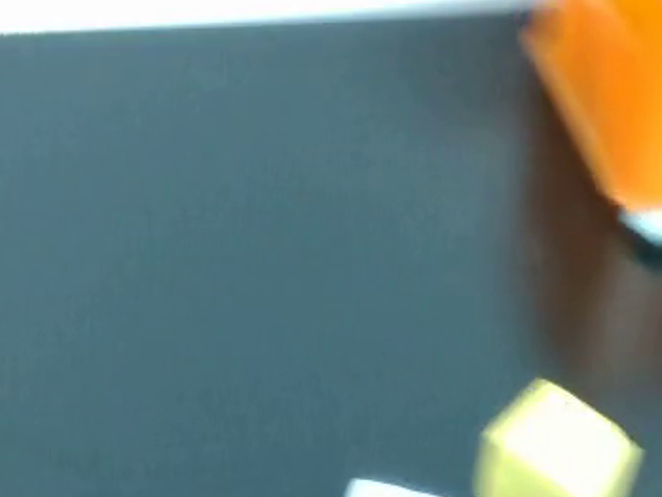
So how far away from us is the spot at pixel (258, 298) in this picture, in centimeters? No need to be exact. 47 centimeters
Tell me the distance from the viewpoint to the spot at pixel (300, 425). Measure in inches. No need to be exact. 17 inches
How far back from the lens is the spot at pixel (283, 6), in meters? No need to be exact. 0.62 meters
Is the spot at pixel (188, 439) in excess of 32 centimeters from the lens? Yes
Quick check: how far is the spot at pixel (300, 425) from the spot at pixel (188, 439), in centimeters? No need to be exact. 4 centimeters
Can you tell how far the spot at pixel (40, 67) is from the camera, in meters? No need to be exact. 0.57 meters
